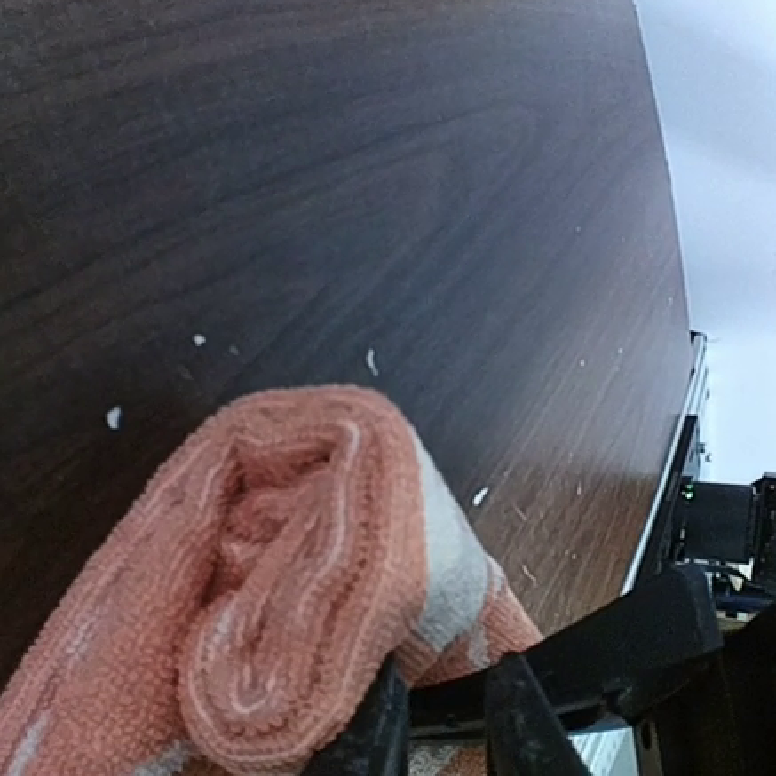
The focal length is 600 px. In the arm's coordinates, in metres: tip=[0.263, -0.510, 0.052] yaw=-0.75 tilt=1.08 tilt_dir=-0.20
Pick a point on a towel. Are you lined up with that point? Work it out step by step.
Towel: at (297, 549)
Where the gripper would land if lowered straight down: (276, 621)
Error right in the picture: about -0.025 m (measured in the arm's xy plane; from this camera angle, the point appears right of the landing spot)
Error up in the picture: about 0.027 m
Picture right, in the arm's axes = (cos(yaw), sin(yaw)) = (cos(-0.75), sin(-0.75)) = (0.732, -0.682)
Picture up, in the arm's axes = (-sin(yaw), cos(yaw)) = (0.682, 0.732)
Move = error right * picture right + error up * picture up = -0.025 * (0.732, -0.682) + 0.027 * (0.682, 0.732) = (0.000, 0.037) m
Goal = tip + move = (0.263, -0.510) + (0.000, 0.037) = (0.263, -0.473) m
Length of the move = sqrt(0.000^2 + 0.037^2) = 0.037 m
Lined up (within 0.02 m)? 0.037 >= 0.02, so no
